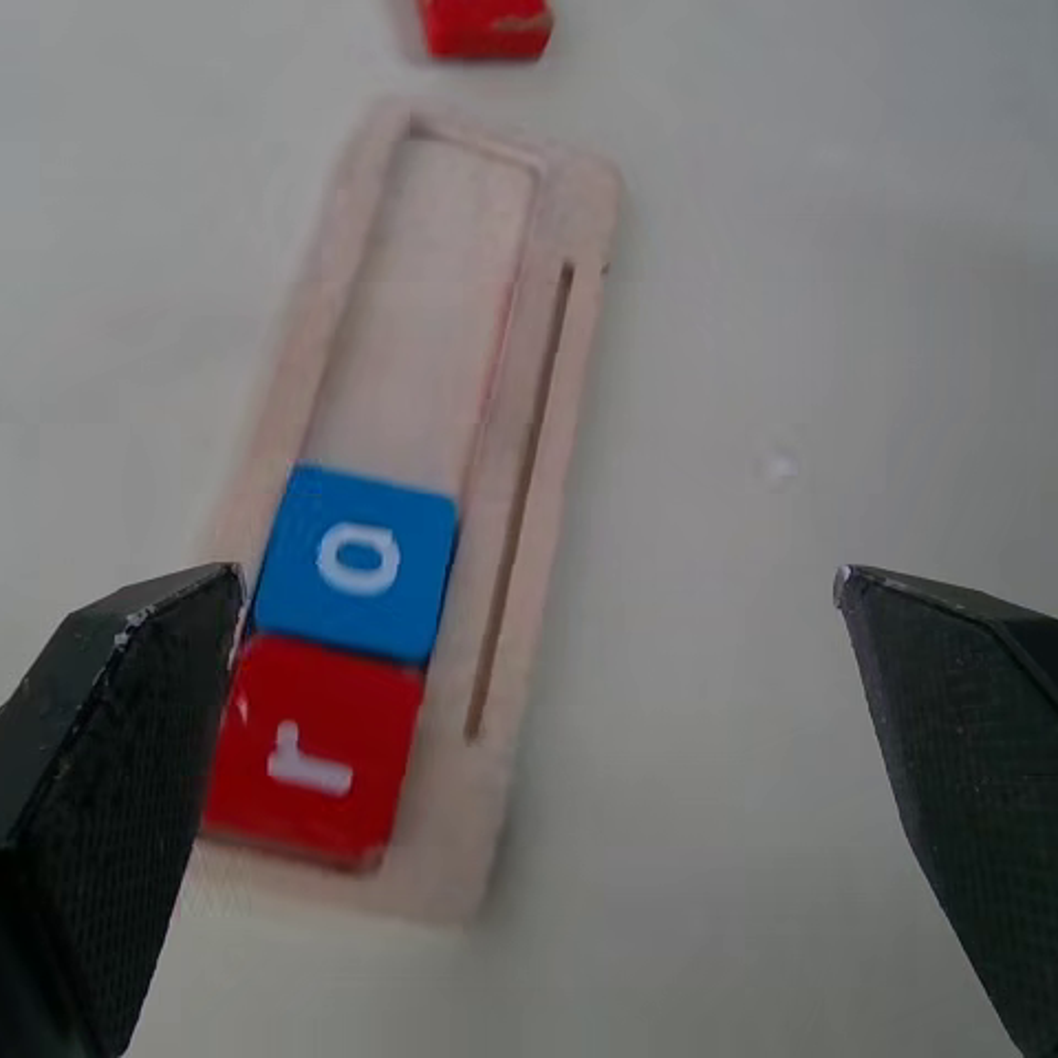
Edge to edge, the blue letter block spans 30 millimetres.
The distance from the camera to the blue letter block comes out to 151 millimetres.
